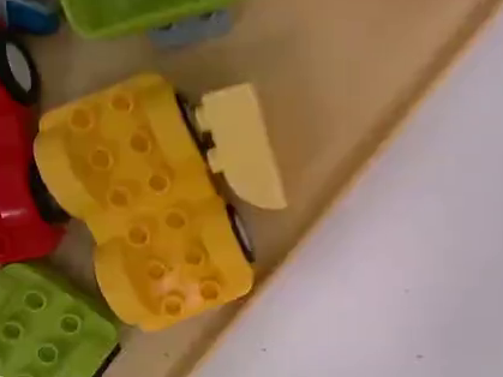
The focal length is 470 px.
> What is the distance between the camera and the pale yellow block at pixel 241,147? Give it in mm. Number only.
176
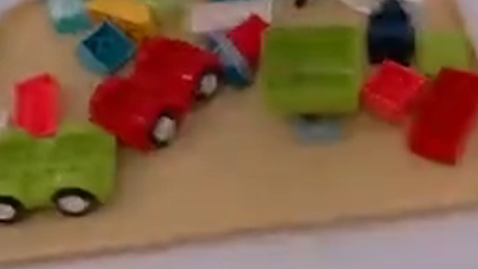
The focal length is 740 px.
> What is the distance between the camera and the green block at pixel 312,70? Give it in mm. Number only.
489
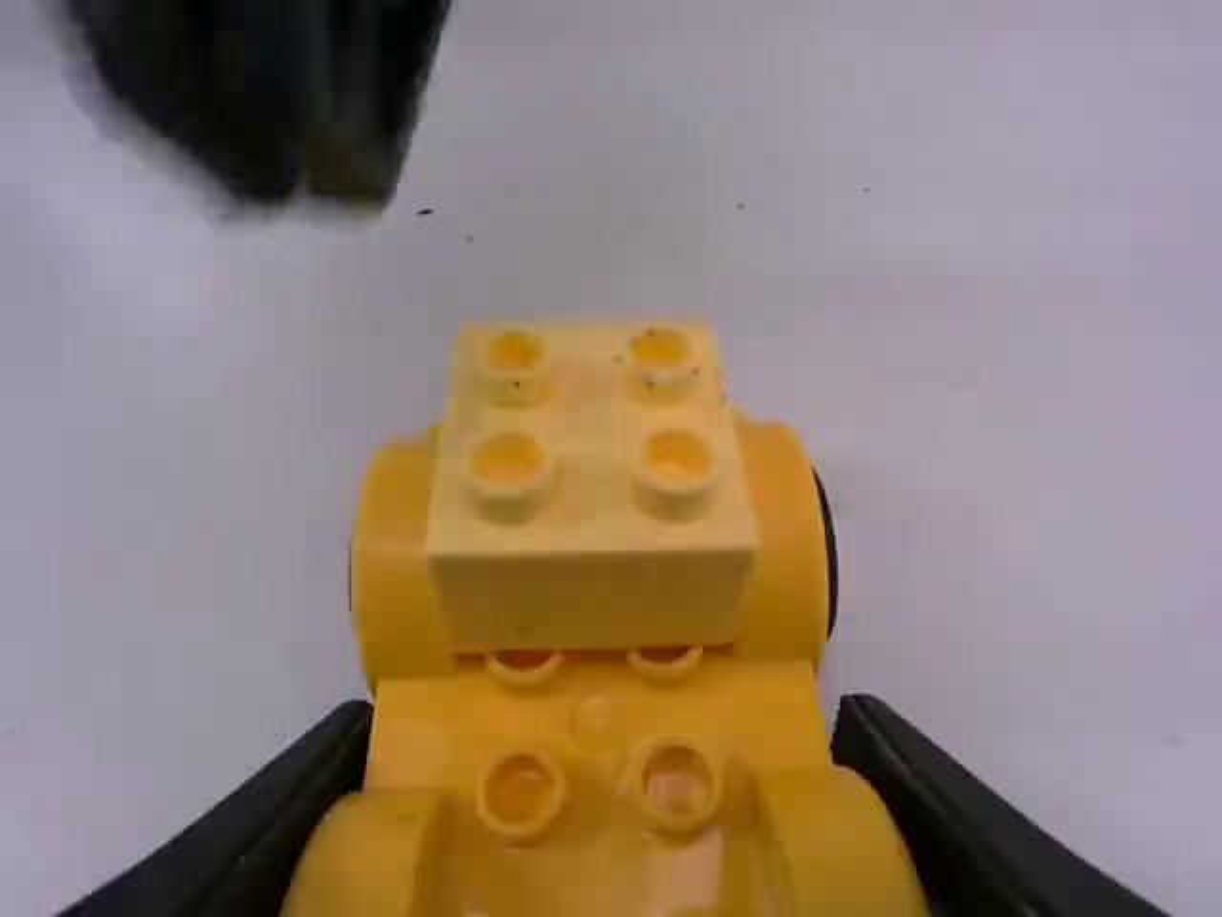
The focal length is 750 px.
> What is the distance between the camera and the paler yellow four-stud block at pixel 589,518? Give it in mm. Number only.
76
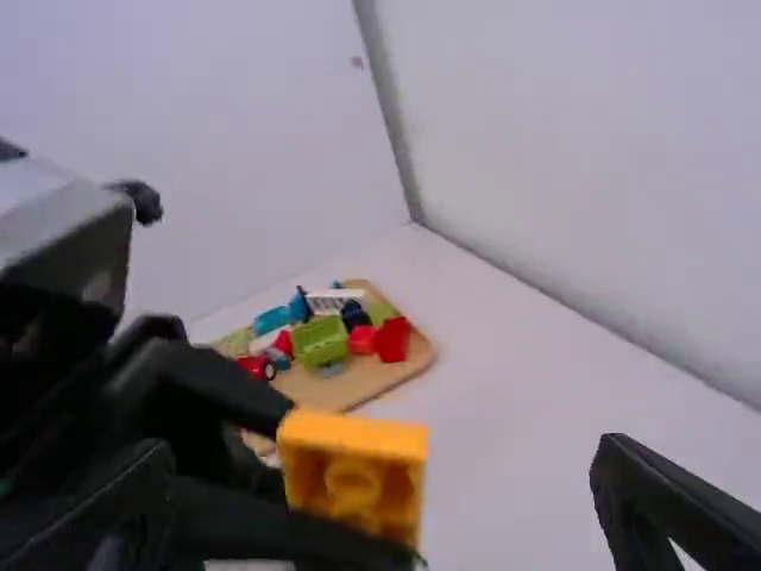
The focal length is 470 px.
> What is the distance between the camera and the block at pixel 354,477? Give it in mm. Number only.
106
